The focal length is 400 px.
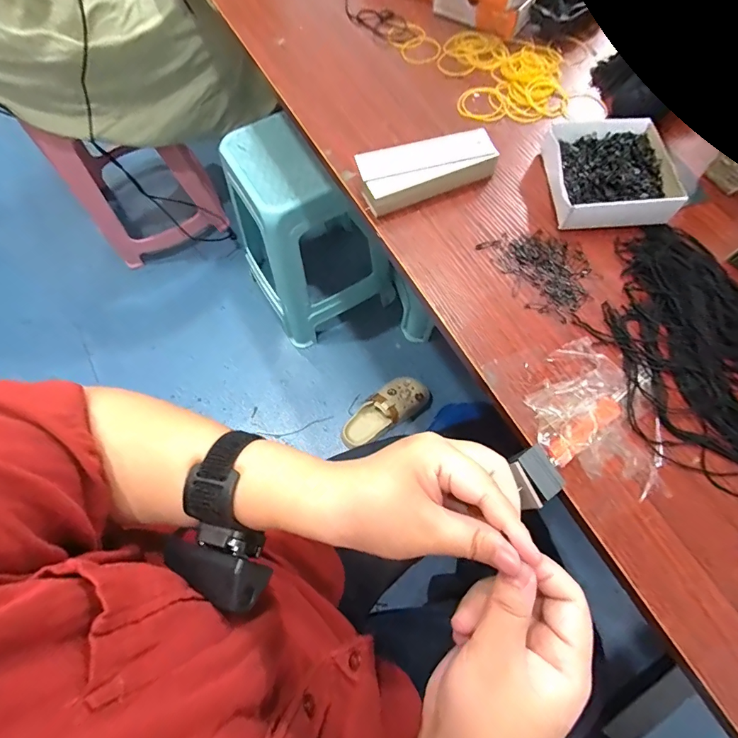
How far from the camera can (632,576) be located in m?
0.25

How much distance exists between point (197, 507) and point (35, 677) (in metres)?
0.10

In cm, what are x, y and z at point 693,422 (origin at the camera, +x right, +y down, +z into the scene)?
(23.5, 3.9, 28.9)

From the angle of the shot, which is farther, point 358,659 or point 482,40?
point 482,40

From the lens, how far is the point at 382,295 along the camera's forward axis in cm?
119.3

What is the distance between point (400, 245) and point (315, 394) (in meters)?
0.80

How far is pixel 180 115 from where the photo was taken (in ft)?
3.02

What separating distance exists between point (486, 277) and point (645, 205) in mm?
144

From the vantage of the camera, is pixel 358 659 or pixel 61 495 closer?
pixel 61 495

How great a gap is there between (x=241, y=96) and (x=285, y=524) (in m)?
1.07

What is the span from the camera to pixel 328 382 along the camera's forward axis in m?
1.12

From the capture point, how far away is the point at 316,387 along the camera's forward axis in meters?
1.12

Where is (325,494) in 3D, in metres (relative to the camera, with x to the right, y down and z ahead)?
(-0.025, 0.073, 0.232)

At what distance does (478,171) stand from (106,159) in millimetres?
1453

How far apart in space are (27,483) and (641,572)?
0.35 m

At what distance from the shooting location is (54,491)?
0.21 metres

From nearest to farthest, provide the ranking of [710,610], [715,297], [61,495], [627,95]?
[61,495], [710,610], [715,297], [627,95]

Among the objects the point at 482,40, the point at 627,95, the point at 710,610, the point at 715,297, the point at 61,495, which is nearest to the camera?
the point at 61,495

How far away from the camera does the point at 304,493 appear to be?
236mm

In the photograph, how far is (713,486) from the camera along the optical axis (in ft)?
0.89

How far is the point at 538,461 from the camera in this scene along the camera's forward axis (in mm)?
273

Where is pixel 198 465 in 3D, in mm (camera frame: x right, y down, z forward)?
(-108, 61, 253)

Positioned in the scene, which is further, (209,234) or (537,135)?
(209,234)
